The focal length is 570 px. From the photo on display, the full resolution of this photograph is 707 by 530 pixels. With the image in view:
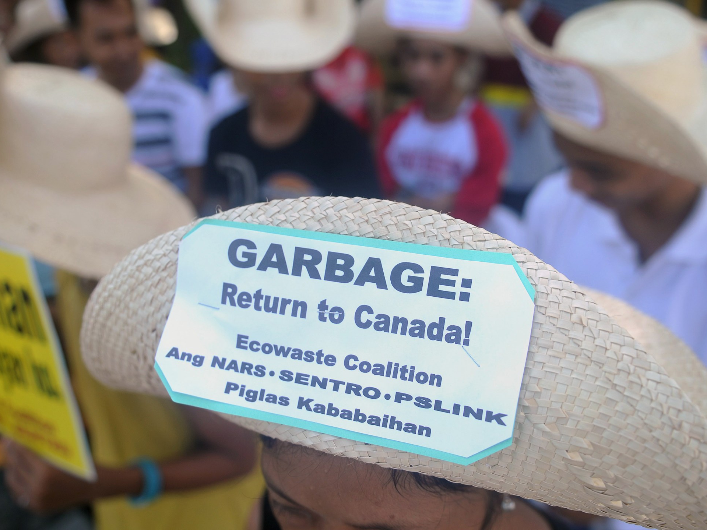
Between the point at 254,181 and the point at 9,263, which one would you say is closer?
the point at 9,263

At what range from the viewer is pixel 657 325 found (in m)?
0.93

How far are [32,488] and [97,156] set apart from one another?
33.2 inches

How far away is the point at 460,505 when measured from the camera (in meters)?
0.75

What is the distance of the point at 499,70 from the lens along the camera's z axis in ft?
11.7

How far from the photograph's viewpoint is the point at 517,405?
0.57 m

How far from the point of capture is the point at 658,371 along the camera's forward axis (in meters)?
0.56

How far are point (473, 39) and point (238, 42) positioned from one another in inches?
46.5

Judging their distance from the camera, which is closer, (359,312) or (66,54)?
(359,312)

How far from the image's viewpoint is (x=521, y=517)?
2.90 feet

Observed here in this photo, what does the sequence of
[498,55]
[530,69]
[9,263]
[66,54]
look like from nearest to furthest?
[9,263] < [530,69] < [498,55] < [66,54]

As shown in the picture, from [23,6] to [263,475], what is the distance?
486 centimetres

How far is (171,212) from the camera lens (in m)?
1.79

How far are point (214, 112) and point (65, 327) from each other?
2636 millimetres

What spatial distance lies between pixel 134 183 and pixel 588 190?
135 cm

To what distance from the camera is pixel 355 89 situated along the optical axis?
4.05 m

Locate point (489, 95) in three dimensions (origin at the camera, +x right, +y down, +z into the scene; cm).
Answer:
(85, -106, 359)

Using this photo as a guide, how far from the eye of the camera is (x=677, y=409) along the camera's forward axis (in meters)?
0.55

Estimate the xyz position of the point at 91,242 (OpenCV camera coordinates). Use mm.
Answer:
(-666, -57, 1474)

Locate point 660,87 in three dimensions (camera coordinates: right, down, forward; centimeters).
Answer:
(82, -47, 151)

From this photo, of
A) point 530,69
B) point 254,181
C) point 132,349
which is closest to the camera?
point 132,349

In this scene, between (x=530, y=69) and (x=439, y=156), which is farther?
(x=439, y=156)

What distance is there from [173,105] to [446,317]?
2.75 m
